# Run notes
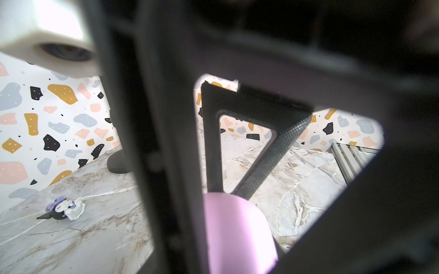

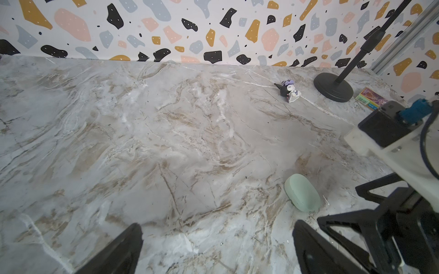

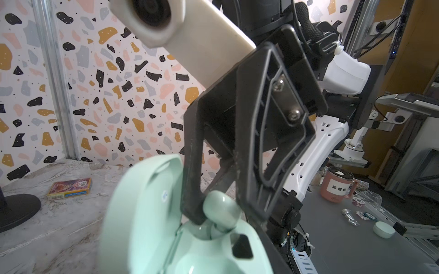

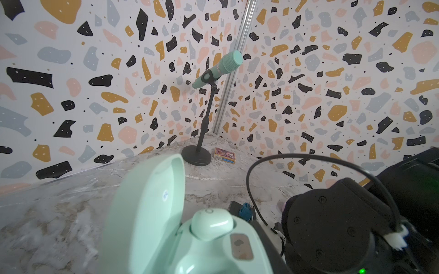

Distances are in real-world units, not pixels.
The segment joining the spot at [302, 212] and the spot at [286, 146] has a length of 660 mm.
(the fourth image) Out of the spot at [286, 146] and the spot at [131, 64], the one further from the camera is the spot at [286, 146].
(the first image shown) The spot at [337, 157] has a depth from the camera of 500 mm.
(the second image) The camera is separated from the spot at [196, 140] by 306 mm.
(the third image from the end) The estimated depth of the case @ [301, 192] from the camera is 261 mm.
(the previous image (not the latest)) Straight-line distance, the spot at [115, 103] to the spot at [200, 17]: 663 mm.
